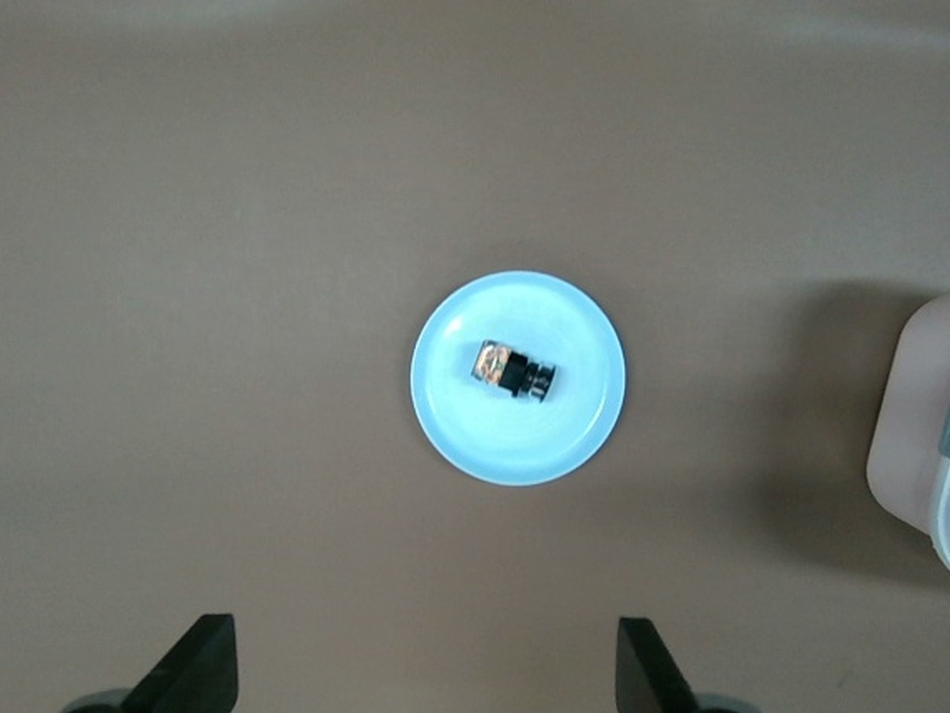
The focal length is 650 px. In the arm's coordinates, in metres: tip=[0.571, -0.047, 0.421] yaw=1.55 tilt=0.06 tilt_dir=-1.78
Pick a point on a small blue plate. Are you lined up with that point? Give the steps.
Small blue plate: at (501, 438)
Where the gripper would land: (483, 440)
Gap right in the image ≈ 0.016 m
Gap up in the image ≈ 0.002 m
Image right, in the arm's axes = (cos(yaw), sin(yaw)) = (cos(1.55), sin(1.55)) = (0.021, 1.000)
Image up, in the arm's axes = (-sin(yaw), cos(yaw)) = (-1.000, 0.021)
Move = gap right × image right + gap up × image up = 0.016 × (0.021, 1.000) + 0.002 × (-1.000, 0.021) = (-0.002, 0.016) m
New position = tip + move = (0.571, -0.047) + (-0.002, 0.016) = (0.569, -0.031) m
Length of the move = √((-0.002)² + 0.016²) = 0.016 m
Lined up (within 0.02 m)? 0.016 < 0.02, so yes
